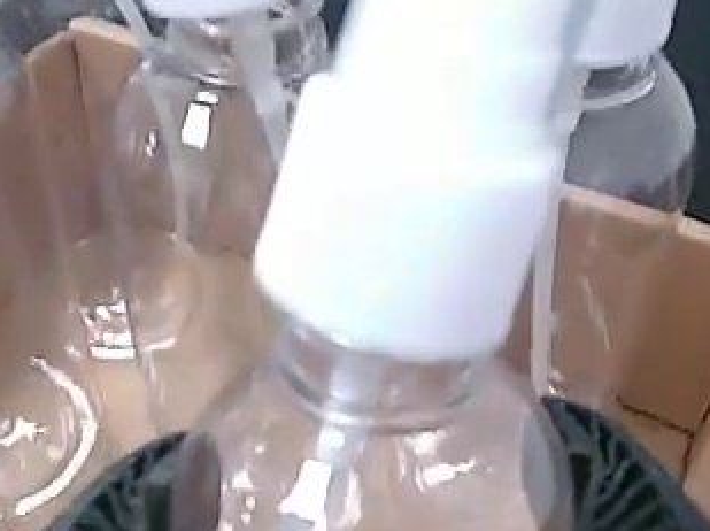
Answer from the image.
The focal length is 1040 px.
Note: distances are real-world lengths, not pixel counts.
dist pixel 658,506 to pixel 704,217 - 154 millimeters
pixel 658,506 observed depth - 102 millimeters
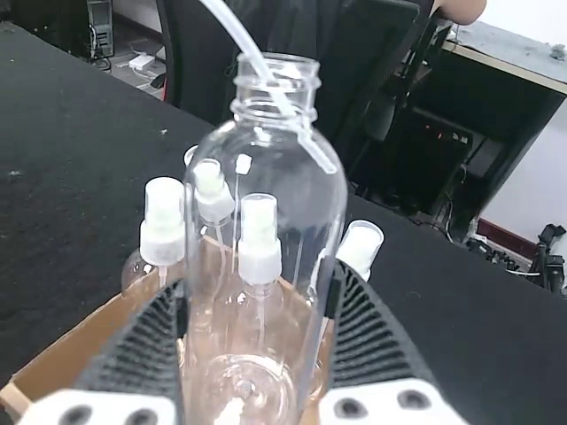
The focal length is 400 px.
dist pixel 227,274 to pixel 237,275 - 3 millimeters
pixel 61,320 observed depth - 263 millimeters
